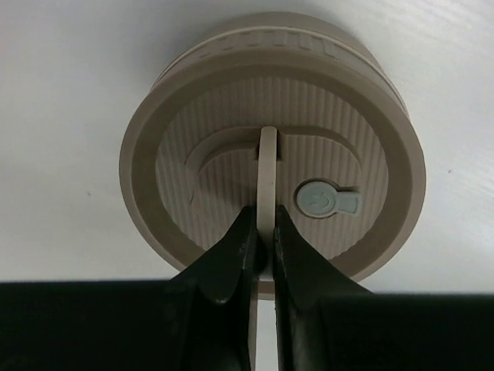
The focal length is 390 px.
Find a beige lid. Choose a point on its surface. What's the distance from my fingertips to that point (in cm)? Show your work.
Where the fingertips would meet: at (264, 215), depth: about 14.9 cm
Beige lid: at (284, 71), depth: about 12.1 cm
Forward = object depth - fingertip depth = 12.1 - 14.9 = -2.8 cm
Right of the fingertips: about 0.6 cm
Down from the fingertips: about -4.9 cm
Straight-line distance = sqrt(forward^2 + right^2 + down^2) = sqrt((-2.8)^2 + 0.6^2 + (-4.9)^2) = 5.7 cm
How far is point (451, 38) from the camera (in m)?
0.16
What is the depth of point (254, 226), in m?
0.12
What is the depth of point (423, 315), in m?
0.03
